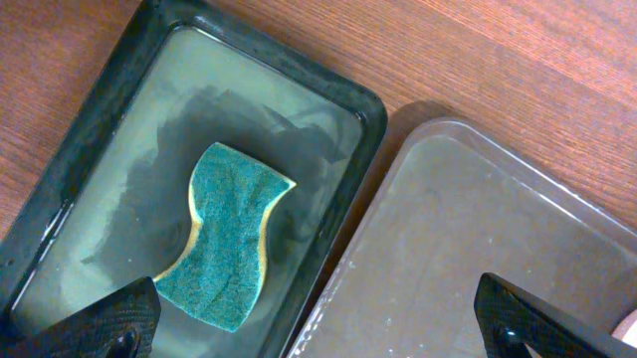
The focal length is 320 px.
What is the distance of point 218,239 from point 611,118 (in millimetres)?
385

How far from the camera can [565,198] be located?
0.987 ft

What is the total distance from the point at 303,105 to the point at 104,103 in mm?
147

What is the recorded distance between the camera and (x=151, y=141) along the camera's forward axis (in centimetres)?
24.6

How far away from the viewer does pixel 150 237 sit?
24.2 cm

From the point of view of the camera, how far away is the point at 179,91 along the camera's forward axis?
0.25 meters

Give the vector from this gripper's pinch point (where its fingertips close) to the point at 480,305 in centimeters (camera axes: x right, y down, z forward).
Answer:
(4.8, 0.3, -0.2)

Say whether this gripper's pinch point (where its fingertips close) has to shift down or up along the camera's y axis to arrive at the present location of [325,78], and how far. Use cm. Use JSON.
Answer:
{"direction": "up", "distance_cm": 11.3}

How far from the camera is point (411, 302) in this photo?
0.27m

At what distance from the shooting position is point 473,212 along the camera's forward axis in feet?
0.94

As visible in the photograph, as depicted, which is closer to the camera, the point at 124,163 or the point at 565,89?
the point at 124,163

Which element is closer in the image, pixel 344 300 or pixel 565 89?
pixel 344 300

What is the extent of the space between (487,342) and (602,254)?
1.020 feet

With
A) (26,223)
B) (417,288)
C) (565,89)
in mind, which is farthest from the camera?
(565,89)

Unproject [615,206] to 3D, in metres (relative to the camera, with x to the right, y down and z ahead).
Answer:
(0.288, 0.026, 0.312)

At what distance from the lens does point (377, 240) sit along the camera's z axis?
0.887ft

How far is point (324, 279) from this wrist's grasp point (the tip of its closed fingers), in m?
0.17

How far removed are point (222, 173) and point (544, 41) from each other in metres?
0.33

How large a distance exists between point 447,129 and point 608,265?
0.679 ft

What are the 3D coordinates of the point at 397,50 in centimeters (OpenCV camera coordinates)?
(6.9, -11.4, 28.5)

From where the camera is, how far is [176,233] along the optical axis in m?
0.24

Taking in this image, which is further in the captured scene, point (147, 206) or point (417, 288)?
point (417, 288)

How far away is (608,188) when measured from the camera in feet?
1.02

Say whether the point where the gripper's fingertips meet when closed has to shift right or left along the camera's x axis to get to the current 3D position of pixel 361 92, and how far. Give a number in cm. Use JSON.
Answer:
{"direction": "right", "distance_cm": 3.4}

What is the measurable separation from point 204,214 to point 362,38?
0.20m

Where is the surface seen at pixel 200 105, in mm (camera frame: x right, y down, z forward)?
(-93, -58, 252)

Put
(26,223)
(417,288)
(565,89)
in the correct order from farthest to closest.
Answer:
1. (565,89)
2. (417,288)
3. (26,223)
